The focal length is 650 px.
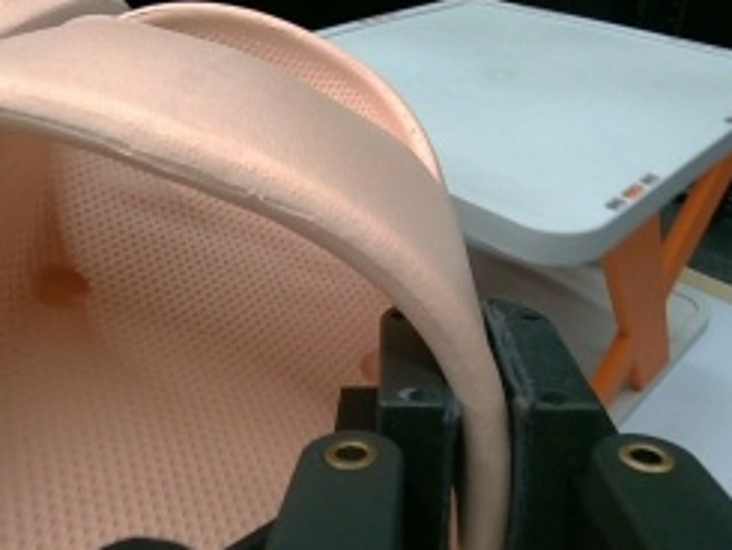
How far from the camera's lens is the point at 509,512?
0.260 feet

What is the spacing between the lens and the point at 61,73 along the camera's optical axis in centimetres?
7.3

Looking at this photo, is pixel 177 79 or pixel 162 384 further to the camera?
pixel 162 384

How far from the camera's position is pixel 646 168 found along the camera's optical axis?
9.69 inches

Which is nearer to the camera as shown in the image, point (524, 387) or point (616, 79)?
point (524, 387)

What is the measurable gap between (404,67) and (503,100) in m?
0.068

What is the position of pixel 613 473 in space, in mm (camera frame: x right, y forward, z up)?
(25, 64, -20)

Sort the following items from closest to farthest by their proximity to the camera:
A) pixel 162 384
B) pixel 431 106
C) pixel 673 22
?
pixel 162 384 → pixel 431 106 → pixel 673 22

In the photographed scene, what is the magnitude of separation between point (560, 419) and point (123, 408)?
10.5 centimetres

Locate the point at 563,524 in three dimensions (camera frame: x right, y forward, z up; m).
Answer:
(0.023, 0.074, -0.029)

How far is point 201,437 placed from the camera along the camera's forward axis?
0.473ft

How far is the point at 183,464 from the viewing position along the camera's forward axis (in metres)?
0.137

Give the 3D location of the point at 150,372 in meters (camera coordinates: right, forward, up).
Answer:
(-0.051, 0.155, -0.023)

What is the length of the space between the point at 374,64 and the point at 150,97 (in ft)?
0.994

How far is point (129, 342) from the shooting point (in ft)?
0.525

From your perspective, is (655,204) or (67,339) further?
(655,204)

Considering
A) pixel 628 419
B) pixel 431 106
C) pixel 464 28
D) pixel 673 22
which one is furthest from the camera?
pixel 673 22

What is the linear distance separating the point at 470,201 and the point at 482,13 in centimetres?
28.4

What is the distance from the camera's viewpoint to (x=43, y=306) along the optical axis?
0.497ft

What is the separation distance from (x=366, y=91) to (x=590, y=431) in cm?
11.7

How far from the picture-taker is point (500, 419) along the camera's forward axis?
79mm

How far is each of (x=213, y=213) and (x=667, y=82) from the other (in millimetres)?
271

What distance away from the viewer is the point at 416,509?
75mm
